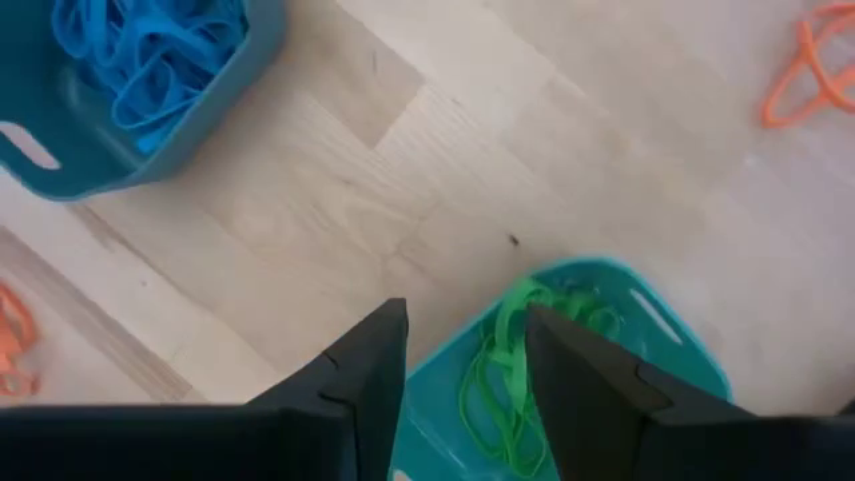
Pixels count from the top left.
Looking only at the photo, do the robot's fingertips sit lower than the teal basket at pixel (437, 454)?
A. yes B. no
B.
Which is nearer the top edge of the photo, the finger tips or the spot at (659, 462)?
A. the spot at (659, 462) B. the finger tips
B.
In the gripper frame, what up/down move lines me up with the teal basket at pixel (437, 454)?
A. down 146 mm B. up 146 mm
A.
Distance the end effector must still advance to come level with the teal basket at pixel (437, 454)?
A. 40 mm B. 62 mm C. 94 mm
C.
